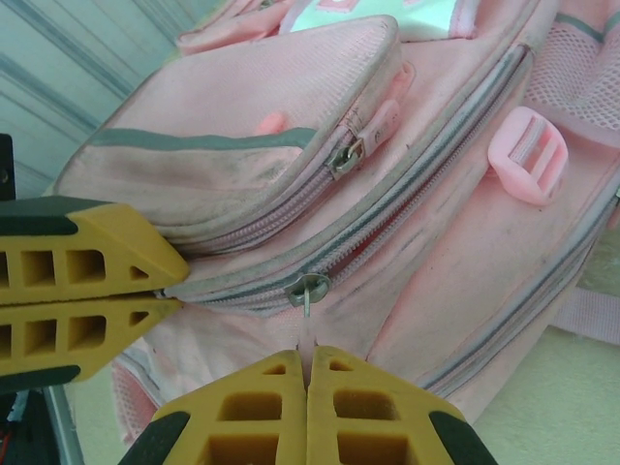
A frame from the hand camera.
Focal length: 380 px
[request] What's the camera's distance to pixel (315, 300)? Round it.
[reply] About 0.12 meters.
[request] What distance separates pixel (597, 331) from the camera? Round it.
[reply] About 0.20 meters.
[request] Which one is deeper in the image, pixel (269, 405) or pixel (79, 327)?
[reply] Pixel (79, 327).
[request] distance camera pixel (236, 207)
Round it.
[reply] About 0.14 meters.
[request] Find the distance between pixel (53, 130) and the camera. Round it.
[reply] About 0.54 meters.
[request] Could you check if pixel (573, 350) is closer to the camera than 0.1 meters? Return a boolean.
[reply] False
